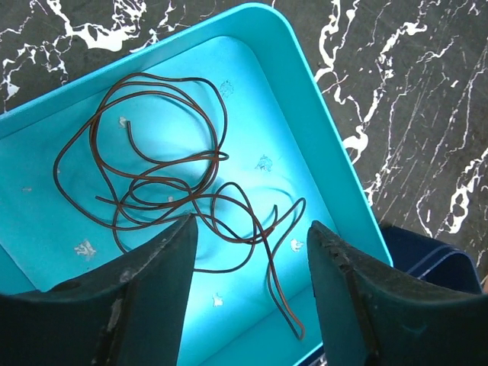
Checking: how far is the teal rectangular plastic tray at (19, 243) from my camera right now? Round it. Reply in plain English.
The teal rectangular plastic tray at (19, 243) appears at a camera distance of 18 centimetres.
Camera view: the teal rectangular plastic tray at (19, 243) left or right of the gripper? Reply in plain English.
For alignment with the teal rectangular plastic tray at (19, 243), the direction of travel is left.
